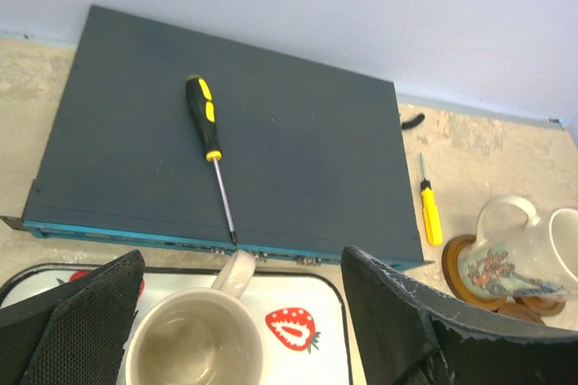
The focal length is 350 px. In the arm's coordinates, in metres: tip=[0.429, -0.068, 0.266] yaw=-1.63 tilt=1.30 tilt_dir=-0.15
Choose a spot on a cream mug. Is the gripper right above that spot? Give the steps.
Cream mug: pixel (197, 338)
Spot straight below the gripper: (204, 297)
Gap right in the image ≈ 0.012 m (measured in the arm's xy plane; from this camera angle, the point appears left of the landing spot)
Gap up in the image ≈ -0.020 m
Image right, in the arm's axes = (cos(yaw), sin(yaw)) = (cos(-1.63), sin(-1.63)) = (-0.059, -0.998)
Image up, in the arm's axes = (-sin(yaw), cos(yaw)) = (0.998, -0.059)
Move = gap right × image right + gap up × image up = 0.012 × (-0.059, -0.998) + (-0.020) × (0.998, -0.059) = (-0.021, -0.011) m
Target = tip + move = (0.429, -0.068) + (-0.021, -0.011) = (0.408, -0.079) m
Distance to move = √((-0.021)² + (-0.011)²) = 0.024 m
Lined up (within 0.02 m)? 0.024 ≥ 0.02, so no
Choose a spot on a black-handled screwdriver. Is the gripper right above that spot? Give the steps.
Black-handled screwdriver: pixel (199, 98)
Spot straight below the gripper: (204, 297)
Gap right in the image ≈ -0.013 m
Gap up in the image ≈ 0.227 m
Image right, in the arm's axes = (cos(yaw), sin(yaw)) = (cos(-1.63), sin(-1.63)) = (-0.059, -0.998)
Image up, in the arm's axes = (-sin(yaw), cos(yaw)) = (0.998, -0.059)
Move = gap right × image right + gap up × image up = -0.013 × (-0.059, -0.998) + 0.227 × (0.998, -0.059) = (0.227, 0.000) m
Target = tip + move = (0.429, -0.068) + (0.227, 0.000) = (0.656, -0.068) m
Distance to move = √(0.227² + 0.000²) = 0.227 m
Lined up (within 0.02 m)? 0.227 ≥ 0.02, so no
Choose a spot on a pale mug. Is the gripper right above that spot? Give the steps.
Pale mug: pixel (539, 264)
Spot straight below the gripper: (204, 297)
Gap right in the image ≈ 0.362 m
Gap up in the image ≈ 0.052 m
Image right, in the arm's axes = (cos(yaw), sin(yaw)) = (cos(-1.63), sin(-1.63)) = (-0.059, -0.998)
Image up, in the arm's axes = (-sin(yaw), cos(yaw)) = (0.998, -0.059)
Move = gap right × image right + gap up × image up = 0.362 × (-0.059, -0.998) + 0.052 × (0.998, -0.059) = (0.031, -0.364) m
Target = tip + move = (0.429, -0.068) + (0.031, -0.364) = (0.460, -0.432) m
Distance to move = √(0.031² + (-0.364)²) = 0.365 m
Lined up (within 0.02 m)? 0.365 ≥ 0.02, so no
